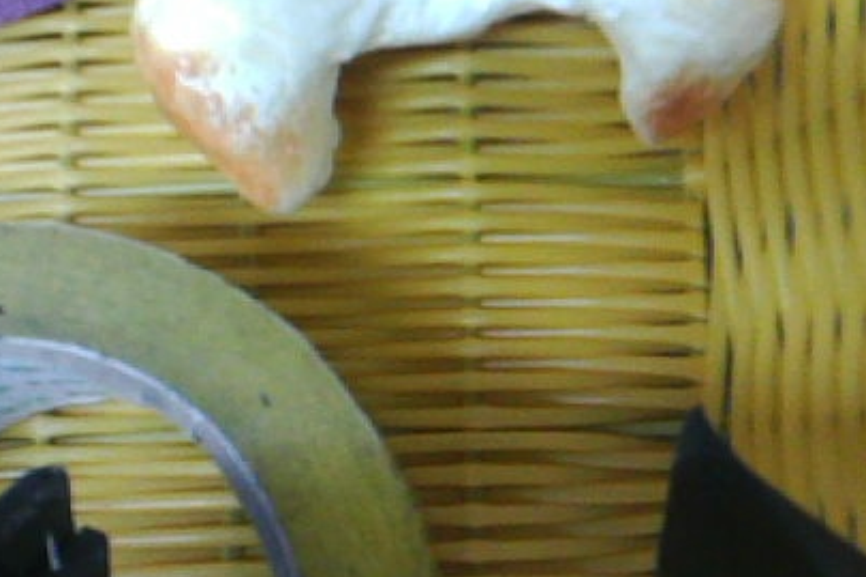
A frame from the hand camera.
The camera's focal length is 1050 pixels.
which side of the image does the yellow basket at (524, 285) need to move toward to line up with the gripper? Left
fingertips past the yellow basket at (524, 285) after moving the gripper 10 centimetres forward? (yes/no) Yes
